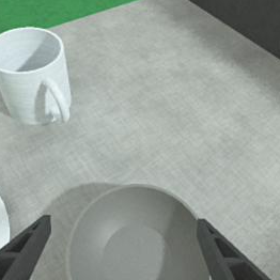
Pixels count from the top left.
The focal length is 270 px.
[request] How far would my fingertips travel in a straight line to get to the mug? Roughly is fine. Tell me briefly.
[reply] 203 mm away.
